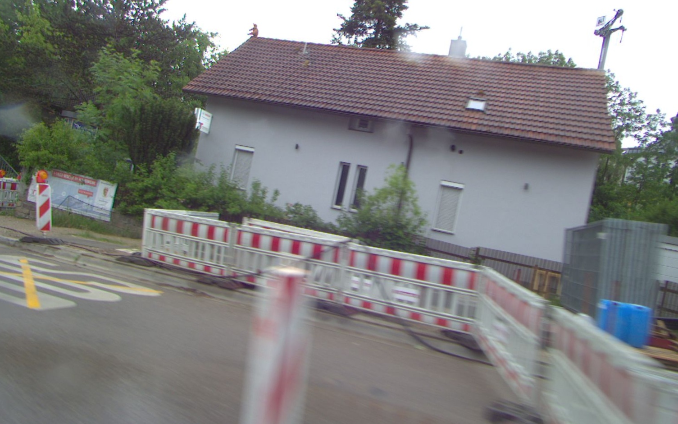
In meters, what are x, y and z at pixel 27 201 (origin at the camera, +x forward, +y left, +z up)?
(14.86, 10.33, 0.32)

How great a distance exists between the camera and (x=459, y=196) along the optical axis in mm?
13737

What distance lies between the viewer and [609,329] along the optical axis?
6996mm

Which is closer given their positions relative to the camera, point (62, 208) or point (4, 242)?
point (4, 242)

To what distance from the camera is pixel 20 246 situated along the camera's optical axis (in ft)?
32.2

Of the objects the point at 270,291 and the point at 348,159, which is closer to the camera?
the point at 270,291

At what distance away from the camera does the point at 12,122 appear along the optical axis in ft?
70.7

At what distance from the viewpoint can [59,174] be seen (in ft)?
47.9

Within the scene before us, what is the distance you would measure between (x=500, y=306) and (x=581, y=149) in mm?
8528

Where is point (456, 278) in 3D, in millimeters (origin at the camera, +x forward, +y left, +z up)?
(6382, -1695, -918)

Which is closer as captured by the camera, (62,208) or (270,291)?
(270,291)

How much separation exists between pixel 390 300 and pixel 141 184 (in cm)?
948

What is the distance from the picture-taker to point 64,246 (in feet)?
32.5

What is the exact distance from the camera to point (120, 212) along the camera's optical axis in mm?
14024

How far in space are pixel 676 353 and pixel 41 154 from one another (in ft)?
55.1

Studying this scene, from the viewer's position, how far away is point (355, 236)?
41.7ft

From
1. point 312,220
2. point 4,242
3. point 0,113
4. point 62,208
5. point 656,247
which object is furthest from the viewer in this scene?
point 0,113

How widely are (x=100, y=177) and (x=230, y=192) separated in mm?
4423

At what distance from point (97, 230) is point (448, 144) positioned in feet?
36.6

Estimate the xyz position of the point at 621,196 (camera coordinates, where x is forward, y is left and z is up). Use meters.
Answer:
(39.09, -24.98, 1.27)

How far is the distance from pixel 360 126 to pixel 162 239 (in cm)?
814

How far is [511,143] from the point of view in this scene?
1319 centimetres

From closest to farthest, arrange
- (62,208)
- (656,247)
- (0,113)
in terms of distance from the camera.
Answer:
(656,247) < (62,208) < (0,113)
